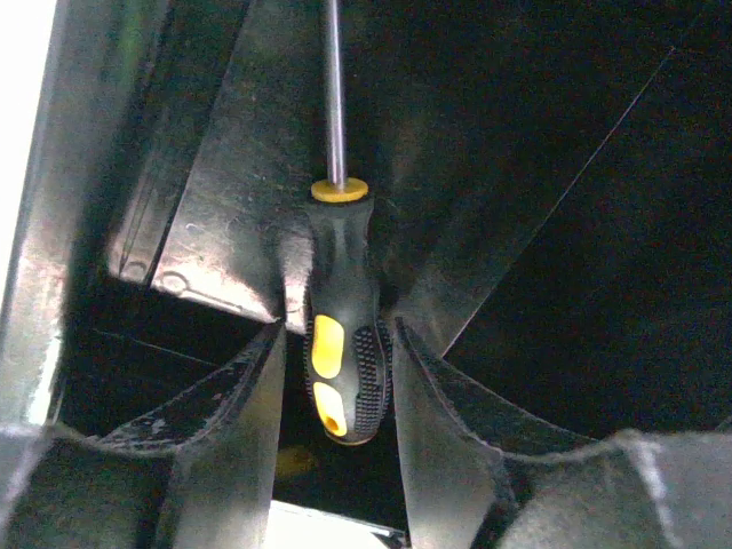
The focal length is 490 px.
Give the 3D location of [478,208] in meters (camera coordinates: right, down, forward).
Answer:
(0.032, -0.019, 0.141)

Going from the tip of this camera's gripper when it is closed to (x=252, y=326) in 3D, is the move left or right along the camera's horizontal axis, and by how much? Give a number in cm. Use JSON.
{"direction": "left", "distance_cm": 2.7}

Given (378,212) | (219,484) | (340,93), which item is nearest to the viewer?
(219,484)

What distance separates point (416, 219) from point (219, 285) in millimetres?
61

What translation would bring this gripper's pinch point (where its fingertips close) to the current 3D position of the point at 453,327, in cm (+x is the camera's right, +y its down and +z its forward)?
(3.7, 0.0, 1.3)

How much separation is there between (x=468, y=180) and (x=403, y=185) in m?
0.018

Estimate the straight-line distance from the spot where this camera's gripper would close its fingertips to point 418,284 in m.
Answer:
0.028

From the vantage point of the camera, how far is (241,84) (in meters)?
0.116

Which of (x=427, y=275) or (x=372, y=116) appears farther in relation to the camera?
(x=427, y=275)

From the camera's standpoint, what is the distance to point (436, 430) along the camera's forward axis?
79 mm

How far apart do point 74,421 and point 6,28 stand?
96 millimetres

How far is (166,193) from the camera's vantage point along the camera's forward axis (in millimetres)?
128

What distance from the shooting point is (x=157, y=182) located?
0.413 feet

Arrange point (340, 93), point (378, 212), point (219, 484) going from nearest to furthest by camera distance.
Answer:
point (219, 484), point (340, 93), point (378, 212)

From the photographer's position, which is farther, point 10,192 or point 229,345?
point 229,345

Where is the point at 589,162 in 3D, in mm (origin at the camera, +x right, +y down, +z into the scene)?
(60, -30, 136)

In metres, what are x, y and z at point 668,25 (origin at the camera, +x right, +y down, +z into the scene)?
(0.072, -0.059, 0.120)

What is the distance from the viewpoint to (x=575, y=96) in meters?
0.127

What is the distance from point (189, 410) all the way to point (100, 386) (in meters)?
0.069

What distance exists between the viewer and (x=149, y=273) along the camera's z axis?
0.140 meters

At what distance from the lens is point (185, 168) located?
0.412 ft

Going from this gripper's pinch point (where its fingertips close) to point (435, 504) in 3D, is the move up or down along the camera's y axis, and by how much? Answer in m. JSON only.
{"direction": "down", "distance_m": 0.020}

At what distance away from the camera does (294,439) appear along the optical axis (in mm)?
151

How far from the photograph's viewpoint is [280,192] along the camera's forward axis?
13.1 centimetres

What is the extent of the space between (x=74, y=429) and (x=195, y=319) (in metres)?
0.043
